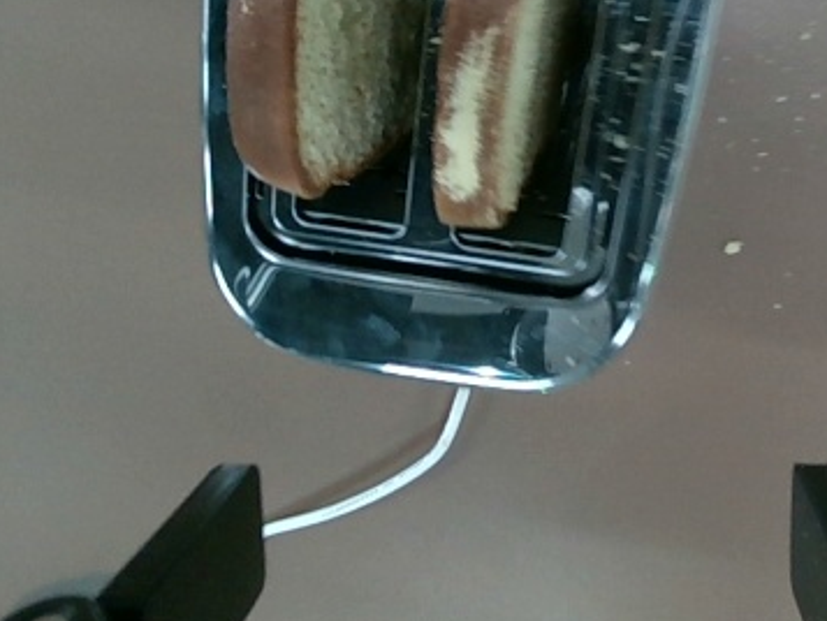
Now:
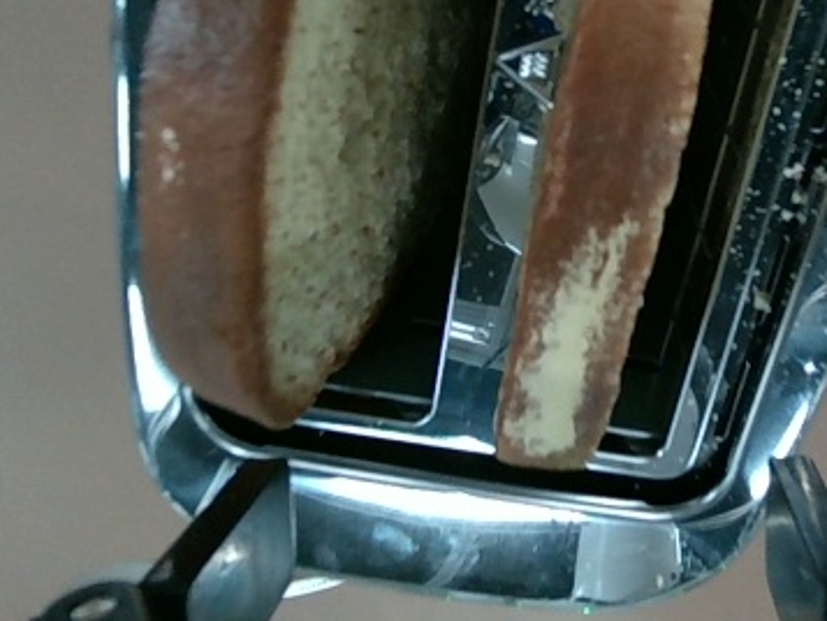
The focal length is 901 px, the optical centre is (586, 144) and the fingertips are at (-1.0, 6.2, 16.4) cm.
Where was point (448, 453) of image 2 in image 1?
[417, 265]
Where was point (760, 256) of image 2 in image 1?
[615, 107]
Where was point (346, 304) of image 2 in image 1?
[345, 137]
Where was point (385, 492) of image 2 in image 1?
[373, 280]
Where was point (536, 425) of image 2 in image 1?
[454, 171]
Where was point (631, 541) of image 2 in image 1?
[545, 325]
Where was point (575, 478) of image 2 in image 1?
[505, 279]
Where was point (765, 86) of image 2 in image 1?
out of view
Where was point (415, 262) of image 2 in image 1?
[395, 151]
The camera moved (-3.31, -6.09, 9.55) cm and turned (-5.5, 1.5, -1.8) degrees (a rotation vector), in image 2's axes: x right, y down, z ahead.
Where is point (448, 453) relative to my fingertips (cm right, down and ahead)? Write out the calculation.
In image 1: (417, 265)
Lens distortion: small
With the camera's turn undone = (417, 265) rotated by (5.5, -1.5, 1.8) degrees = (392, 173)
Disparity in y = 173 − 453 = -280 px
Pixels from centre = 173 − 144 = 29 px
Depth = (focal length × move down − pixels from centre × move ahead) ÷ disparity = (901 × (-6.09) − 29 × 9.55) ÷ (-280) = (-5487.09 − 276.95) ÷ (-280) = -5764.04 ÷ (-280) = 20.6 cm
Right of the camera = (x − centre x) × depth ÷ focal length = (448 − 586) × 20.6 ÷ 901 = -3.2 cm
Down from the camera = (y − centre y) × depth ÷ focal length = (453 − 144) × 20.6 ÷ 901 = 7.1 cm
Offset = (right, down, depth) − fingertips = (-3.2, 7.1, 20.6) − (-1.0, 6.2, 16.4) = (-2.2, 0.9, 4.2) cm
Is that point where the fingertips would close? no
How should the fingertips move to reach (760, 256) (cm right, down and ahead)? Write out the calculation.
In image 1: (615, 107)
Lens distortion: small
With the camera's turn undone = (615, 107) rotated by (5.5, -1.5, 1.8) degrees = (594, 20)
Disparity in y = 20 − 256 = -236 px
Pixels from centre = 20 − 144 = -124 px
Depth = (focal length × move down − pixels from centre × move ahead) ÷ disparity = (901 × (-6.09) − (-124) × 9.55) ÷ (-236) = (-5487.09 − (-1184.2)) ÷ (-236) = -4302.89 ÷ (-236) = 18.2 cm
Right of the camera = (x − centre x) × depth ÷ focal length = (760 − 586) × 18.2 ÷ 901 = 3.5 cm
Down from the camera = (y − centre y) × depth ÷ focal length = (256 − 144) × 18.2 ÷ 901 = 2.3 cm
Offset = (right, down, depth) − fingertips = (3.5, 2.3, 18.2) − (-1.0, 6.2, 16.4) = (4.5, -3.9, 1.8) cm
Is that point where the fingertips would close? no
